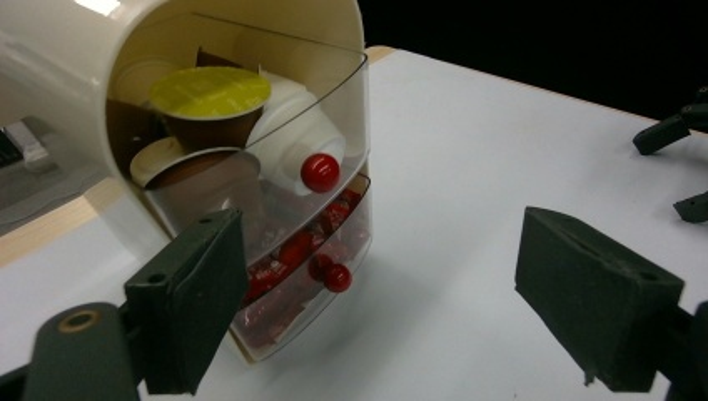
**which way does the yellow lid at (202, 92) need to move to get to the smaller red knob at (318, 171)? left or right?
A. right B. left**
A

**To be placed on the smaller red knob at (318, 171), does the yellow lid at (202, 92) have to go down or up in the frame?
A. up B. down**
B

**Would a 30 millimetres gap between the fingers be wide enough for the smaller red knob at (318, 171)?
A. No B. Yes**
B

